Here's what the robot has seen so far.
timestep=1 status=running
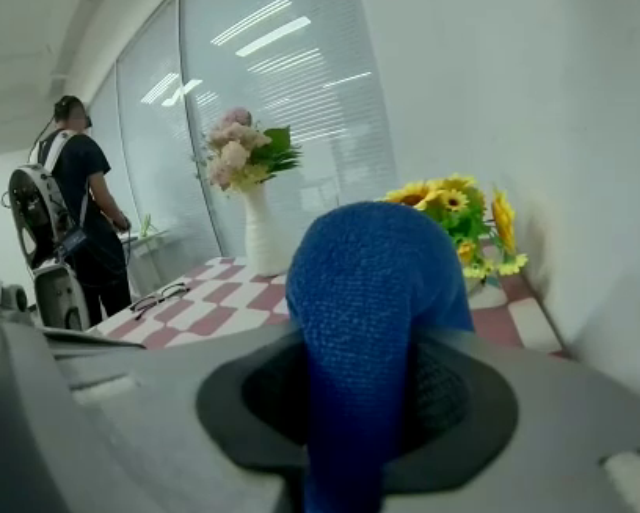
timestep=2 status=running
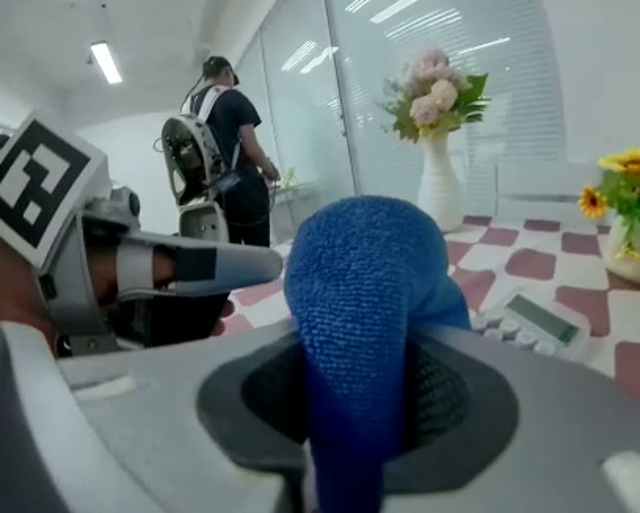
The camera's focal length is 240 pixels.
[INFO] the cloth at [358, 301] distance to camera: 8.1 centimeters
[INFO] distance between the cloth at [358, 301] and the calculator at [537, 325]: 19.9 centimeters
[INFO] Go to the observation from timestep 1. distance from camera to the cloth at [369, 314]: 8.0 centimeters
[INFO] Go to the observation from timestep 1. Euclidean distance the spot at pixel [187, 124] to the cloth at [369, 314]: 155.3 centimeters
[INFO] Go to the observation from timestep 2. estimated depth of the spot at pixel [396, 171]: 108.0 centimeters
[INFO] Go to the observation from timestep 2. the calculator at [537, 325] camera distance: 16.1 centimeters
